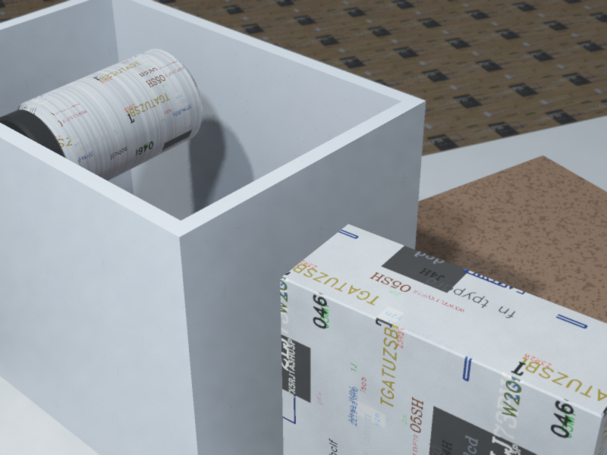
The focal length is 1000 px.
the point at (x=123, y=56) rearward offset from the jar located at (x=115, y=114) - 0.160 m
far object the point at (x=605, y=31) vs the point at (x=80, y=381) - the point at (x=605, y=31)
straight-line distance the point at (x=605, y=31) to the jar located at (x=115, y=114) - 3.321 m
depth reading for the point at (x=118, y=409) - 0.611 m
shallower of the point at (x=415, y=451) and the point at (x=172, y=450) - the point at (x=415, y=451)
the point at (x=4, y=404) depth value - 0.702 m
